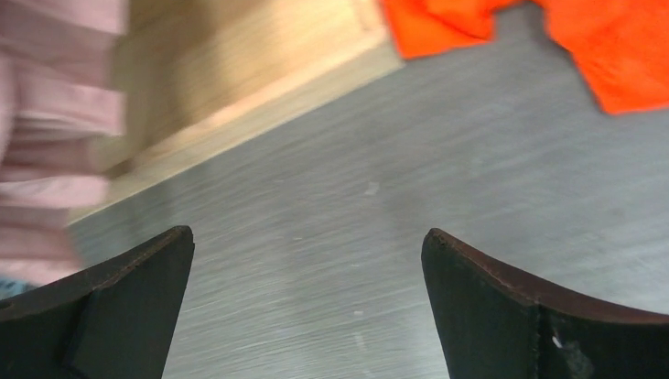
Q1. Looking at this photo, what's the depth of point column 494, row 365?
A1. It's 9.4 cm away.

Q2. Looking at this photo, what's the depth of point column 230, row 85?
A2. It's 44.9 cm away.

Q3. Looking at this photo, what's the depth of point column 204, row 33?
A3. It's 47.9 cm away.

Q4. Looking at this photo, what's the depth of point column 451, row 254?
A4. It's 12.2 cm away.

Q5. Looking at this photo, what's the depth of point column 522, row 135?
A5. It's 32.3 cm away.

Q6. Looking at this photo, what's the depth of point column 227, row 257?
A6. It's 41.9 cm away.

